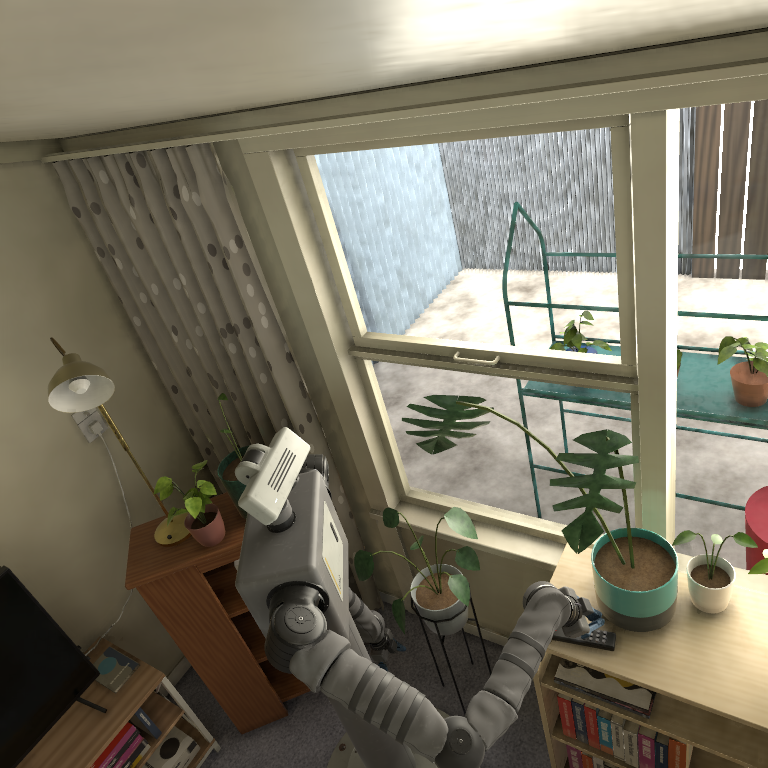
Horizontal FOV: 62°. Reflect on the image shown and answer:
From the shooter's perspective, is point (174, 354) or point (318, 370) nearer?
point (318, 370)

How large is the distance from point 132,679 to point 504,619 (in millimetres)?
1321

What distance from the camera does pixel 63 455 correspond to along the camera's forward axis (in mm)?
2169

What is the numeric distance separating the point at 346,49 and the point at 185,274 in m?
1.364

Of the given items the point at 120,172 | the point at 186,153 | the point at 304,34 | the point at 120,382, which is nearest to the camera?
the point at 304,34

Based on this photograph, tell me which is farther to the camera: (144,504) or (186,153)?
(144,504)

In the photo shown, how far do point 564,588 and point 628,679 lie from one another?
284 mm

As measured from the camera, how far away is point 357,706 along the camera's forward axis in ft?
3.882

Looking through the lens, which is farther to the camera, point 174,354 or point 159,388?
point 159,388

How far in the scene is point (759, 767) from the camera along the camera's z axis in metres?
1.430

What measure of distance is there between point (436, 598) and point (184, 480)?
117.5 cm

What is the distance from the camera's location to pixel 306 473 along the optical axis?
5.103 feet

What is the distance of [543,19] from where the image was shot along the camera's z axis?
25.34 inches

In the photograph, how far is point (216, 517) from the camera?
6.338ft

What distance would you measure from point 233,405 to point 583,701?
1.447m

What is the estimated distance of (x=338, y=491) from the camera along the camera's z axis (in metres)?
2.313

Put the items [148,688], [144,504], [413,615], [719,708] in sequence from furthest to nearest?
1. [413,615]
2. [144,504]
3. [148,688]
4. [719,708]

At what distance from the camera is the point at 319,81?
1054 millimetres

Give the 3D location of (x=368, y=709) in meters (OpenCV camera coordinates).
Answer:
(-0.029, 0.599, 1.176)

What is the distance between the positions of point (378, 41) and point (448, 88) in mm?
645

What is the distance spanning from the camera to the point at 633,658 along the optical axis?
1.505 metres

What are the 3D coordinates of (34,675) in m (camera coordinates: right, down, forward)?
(-1.063, 0.887, 1.945)

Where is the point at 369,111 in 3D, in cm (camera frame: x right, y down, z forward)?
(-3.0, -56.1, 131.6)
